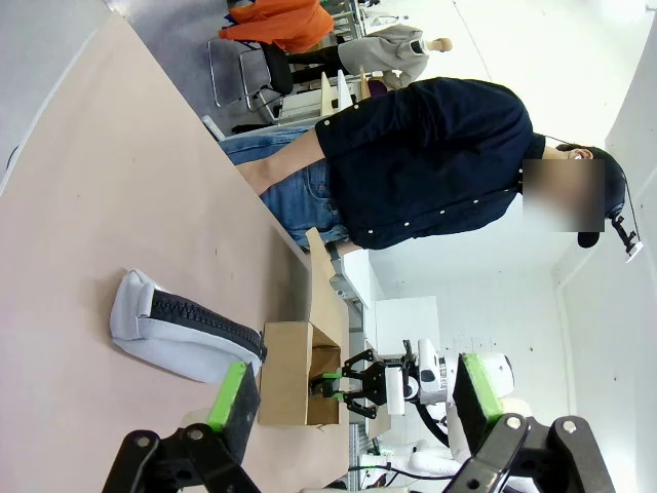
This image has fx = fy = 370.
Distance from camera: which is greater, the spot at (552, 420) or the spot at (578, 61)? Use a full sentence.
In terms of distance to the camera, between the spot at (552, 420) and the spot at (578, 61) the larger belongs to the spot at (552, 420).
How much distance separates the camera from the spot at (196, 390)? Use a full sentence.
The camera sees the spot at (196, 390) at a depth of 0.44 metres.
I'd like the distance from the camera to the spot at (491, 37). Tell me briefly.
The depth of the spot at (491, 37) is 2.15 metres.
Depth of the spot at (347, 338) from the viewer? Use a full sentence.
The picture puts the spot at (347, 338) at a depth of 1.27 metres.
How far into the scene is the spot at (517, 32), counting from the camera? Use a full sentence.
Seen from the camera, the spot at (517, 32) lies at a depth of 2.04 metres.
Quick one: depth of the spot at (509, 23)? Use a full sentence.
The range from the camera to the spot at (509, 23) is 2.01 metres.
